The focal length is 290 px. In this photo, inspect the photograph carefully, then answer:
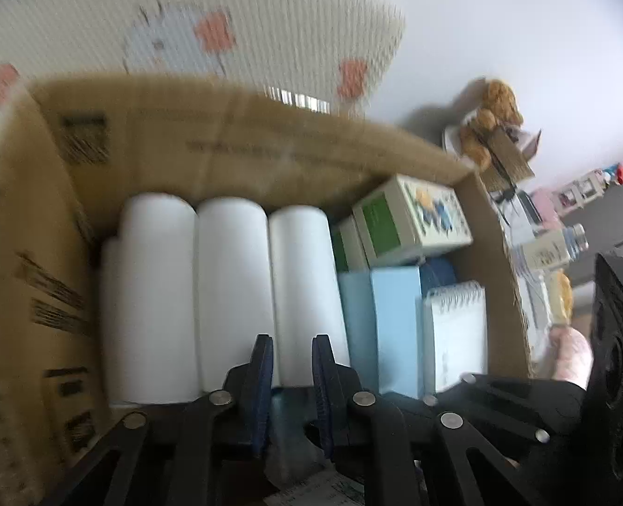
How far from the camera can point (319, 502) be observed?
138 mm

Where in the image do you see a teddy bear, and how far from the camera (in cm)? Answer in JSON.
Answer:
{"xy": [490, 118], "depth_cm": 49.6}

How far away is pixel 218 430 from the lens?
65mm

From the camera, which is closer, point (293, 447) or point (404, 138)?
point (404, 138)

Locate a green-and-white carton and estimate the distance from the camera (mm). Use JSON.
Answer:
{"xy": [415, 217], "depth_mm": 164}

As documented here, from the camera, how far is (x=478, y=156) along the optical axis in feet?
1.727

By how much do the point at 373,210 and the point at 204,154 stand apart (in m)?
0.112

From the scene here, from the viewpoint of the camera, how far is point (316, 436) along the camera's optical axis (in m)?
0.118

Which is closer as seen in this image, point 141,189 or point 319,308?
point 141,189

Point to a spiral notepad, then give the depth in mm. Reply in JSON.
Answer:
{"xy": [454, 333], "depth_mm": 174}

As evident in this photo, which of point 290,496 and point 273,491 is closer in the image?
point 290,496

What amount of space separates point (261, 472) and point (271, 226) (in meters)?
0.202

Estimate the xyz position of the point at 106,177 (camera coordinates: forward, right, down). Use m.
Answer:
(0.104, -0.094, -0.037)

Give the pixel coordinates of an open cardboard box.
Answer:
(24,249)

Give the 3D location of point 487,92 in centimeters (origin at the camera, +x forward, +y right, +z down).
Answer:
(50.9, 41.9, -38.6)

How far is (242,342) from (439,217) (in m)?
0.149

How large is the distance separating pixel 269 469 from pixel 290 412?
0.064 meters

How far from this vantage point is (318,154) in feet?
0.476

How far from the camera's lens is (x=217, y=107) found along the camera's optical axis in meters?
0.100

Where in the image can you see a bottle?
(550, 249)

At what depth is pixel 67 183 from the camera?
0.092m

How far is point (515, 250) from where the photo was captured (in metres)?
0.515
